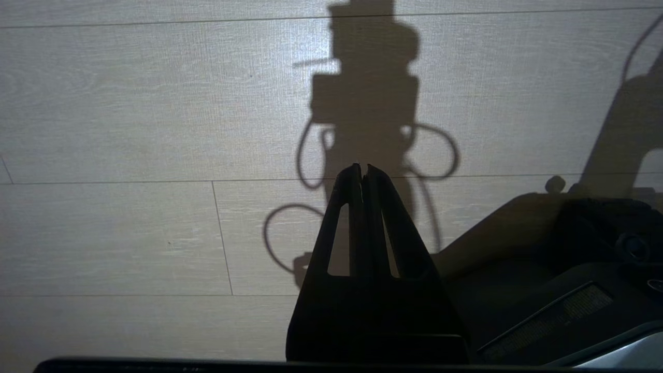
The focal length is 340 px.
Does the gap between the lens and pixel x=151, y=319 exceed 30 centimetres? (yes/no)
Yes.
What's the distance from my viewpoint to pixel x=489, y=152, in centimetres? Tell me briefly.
Seen from the camera, pixel x=489, y=152 lies at a depth of 44.0 centimetres.
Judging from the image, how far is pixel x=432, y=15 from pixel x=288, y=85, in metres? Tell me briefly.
The actual distance between pixel x=432, y=15 and pixel x=288, y=85 is close to 0.185 metres.
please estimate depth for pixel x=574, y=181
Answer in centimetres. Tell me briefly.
The range from the camera to pixel x=574, y=181 is 45.4 centimetres.
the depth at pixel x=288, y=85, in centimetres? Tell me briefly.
The camera is separated from pixel x=288, y=85 by 41.2 centimetres.
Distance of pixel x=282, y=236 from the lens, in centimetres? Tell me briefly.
The z-distance from the camera to pixel x=282, y=236 is 49.4 centimetres.
